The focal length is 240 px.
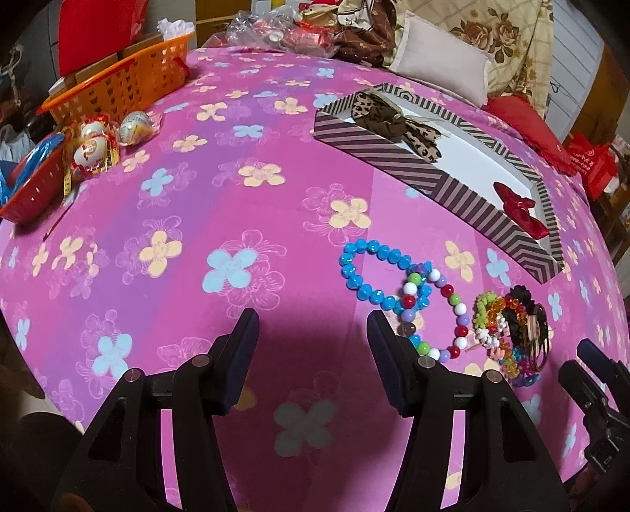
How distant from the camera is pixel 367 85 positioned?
412mm

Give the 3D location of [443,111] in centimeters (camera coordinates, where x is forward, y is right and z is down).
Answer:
(31.0, 22.3, -24.6)

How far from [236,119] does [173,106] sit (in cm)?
15.1

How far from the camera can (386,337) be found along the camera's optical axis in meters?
0.094

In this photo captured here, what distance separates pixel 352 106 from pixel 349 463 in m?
0.375

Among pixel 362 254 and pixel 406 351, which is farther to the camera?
pixel 362 254

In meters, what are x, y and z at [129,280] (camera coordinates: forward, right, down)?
(0.147, -0.139, 0.017)

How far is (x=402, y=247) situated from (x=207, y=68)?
0.581 meters

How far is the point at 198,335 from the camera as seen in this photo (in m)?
0.135

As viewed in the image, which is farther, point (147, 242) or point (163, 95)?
point (163, 95)

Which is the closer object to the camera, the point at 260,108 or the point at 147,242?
the point at 147,242

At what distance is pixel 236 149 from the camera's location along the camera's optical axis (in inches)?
9.25

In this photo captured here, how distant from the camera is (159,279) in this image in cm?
15.1

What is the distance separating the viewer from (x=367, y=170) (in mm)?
235

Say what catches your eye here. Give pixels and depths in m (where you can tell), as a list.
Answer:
- multicolour bead bracelet (452, 315)
- leopard-print bow scrunchie (388, 117): 0.265 m
- striped tray (398, 154): 0.209 m
- orange basket (117, 86)
- red bow scrunchie (519, 210)
- blue bead bracelet (354, 275)

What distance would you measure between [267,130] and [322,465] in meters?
0.321

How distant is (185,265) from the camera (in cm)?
15.9

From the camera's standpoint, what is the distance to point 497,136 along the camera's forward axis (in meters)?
0.404
